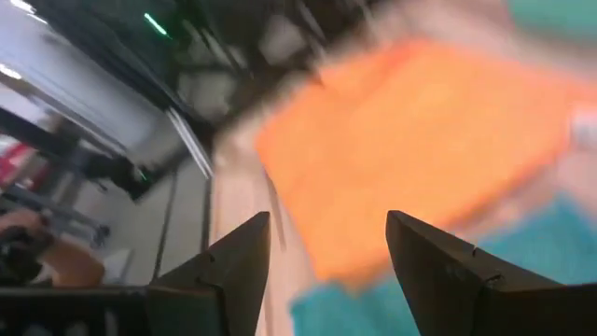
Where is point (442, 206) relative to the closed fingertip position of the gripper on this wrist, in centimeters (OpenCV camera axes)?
(12.3, 1.6, 17.3)

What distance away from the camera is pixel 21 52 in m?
2.38

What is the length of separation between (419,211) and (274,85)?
0.45 metres

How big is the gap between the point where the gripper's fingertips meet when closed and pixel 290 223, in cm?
29.1

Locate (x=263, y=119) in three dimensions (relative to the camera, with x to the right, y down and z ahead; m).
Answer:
(-0.072, -0.099, 0.603)

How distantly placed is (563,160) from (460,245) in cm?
24.2

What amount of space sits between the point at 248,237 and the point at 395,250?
0.05m

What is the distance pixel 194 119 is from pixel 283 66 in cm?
22.0

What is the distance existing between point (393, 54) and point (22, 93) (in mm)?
3167

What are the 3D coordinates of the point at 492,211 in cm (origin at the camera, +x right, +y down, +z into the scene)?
(16.3, 3.5, 25.4)

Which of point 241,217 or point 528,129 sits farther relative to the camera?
point 241,217

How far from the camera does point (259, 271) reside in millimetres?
87

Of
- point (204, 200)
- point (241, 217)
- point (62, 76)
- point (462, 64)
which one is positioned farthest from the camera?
point (62, 76)

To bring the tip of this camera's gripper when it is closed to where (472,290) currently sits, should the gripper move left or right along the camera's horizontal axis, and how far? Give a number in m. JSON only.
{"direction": "right", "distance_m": 0.025}

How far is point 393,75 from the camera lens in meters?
0.43

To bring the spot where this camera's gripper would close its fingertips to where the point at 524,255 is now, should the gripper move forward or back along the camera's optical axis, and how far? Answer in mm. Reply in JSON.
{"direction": "forward", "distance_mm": 112}

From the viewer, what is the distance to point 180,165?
730 mm

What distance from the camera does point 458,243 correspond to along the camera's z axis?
78 mm

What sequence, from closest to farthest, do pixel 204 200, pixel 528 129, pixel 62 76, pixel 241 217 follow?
pixel 528 129
pixel 241 217
pixel 204 200
pixel 62 76

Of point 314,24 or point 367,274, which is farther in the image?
point 314,24

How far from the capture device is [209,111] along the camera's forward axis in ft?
2.12

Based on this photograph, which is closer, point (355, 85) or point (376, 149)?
point (376, 149)

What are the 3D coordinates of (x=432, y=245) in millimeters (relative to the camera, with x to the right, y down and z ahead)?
(34, 19, 77)

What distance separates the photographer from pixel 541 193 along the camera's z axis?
9.41 inches

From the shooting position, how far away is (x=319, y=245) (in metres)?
0.34

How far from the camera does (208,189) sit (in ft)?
1.92
